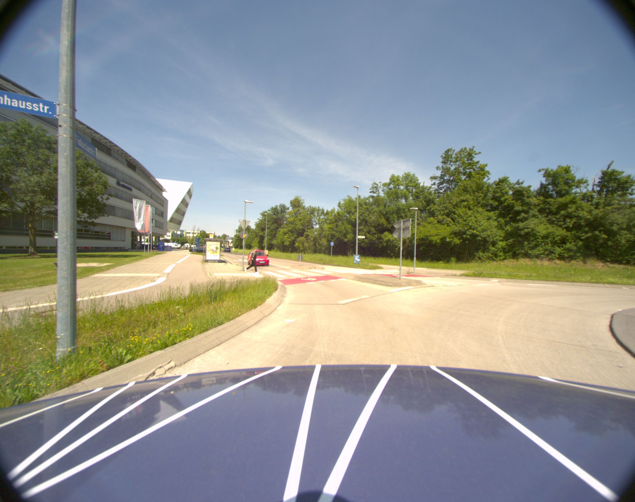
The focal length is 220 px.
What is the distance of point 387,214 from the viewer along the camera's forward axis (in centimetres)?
3211

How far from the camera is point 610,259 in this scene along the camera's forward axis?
20.0 meters

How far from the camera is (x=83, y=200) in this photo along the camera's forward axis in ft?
64.1

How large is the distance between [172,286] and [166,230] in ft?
240

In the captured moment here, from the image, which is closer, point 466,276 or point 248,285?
point 248,285

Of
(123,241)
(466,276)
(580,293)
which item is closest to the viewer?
(580,293)

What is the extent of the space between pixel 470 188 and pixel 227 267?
29.1 metres

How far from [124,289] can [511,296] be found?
14.6 metres

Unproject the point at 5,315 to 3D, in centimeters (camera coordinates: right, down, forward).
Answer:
(-741, 146, 528)

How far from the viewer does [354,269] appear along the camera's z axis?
21951mm

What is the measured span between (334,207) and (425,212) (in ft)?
76.2

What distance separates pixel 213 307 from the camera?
609cm

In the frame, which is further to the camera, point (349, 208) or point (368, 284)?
point (349, 208)

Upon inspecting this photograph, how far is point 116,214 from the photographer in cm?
3906

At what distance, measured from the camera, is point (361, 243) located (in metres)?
39.5

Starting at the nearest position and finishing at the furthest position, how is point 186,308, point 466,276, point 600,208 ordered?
point 186,308, point 466,276, point 600,208

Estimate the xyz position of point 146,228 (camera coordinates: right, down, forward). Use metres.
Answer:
(-24.63, -3.56, 31.81)

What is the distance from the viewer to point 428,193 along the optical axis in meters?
31.5

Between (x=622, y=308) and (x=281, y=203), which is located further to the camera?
(x=281, y=203)

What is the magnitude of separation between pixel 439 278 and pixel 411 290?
7366 mm

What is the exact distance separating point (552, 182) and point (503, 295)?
2371 cm

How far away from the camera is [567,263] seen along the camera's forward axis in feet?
67.8

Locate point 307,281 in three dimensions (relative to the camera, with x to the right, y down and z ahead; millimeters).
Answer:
(-620, 1516, 12017)
